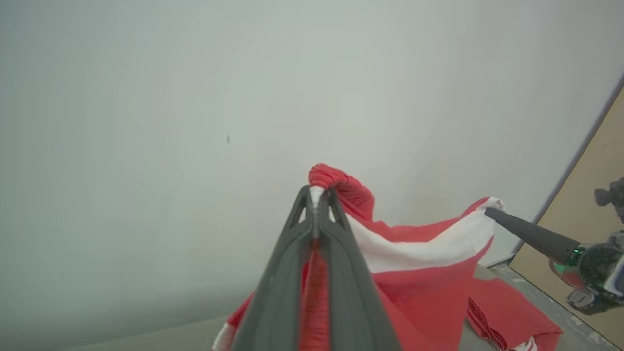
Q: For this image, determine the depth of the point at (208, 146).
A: 35.8 cm
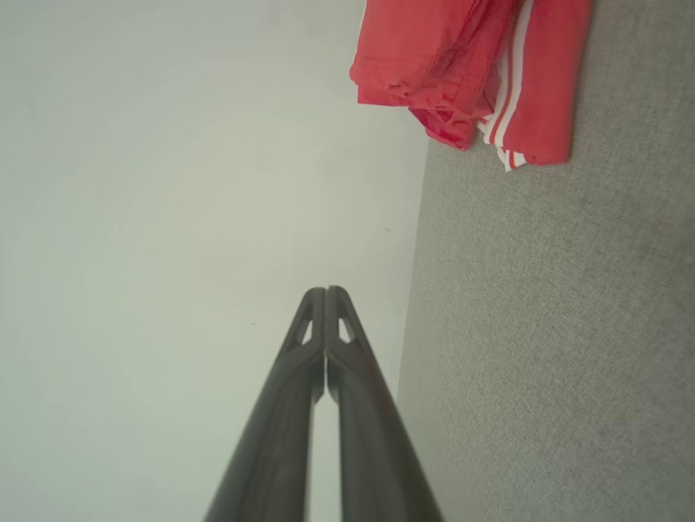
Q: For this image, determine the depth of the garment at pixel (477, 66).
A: 21.6 cm
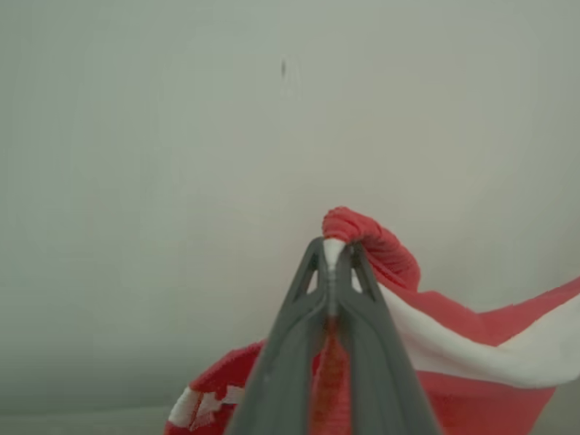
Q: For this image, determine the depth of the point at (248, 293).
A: 38.9 cm
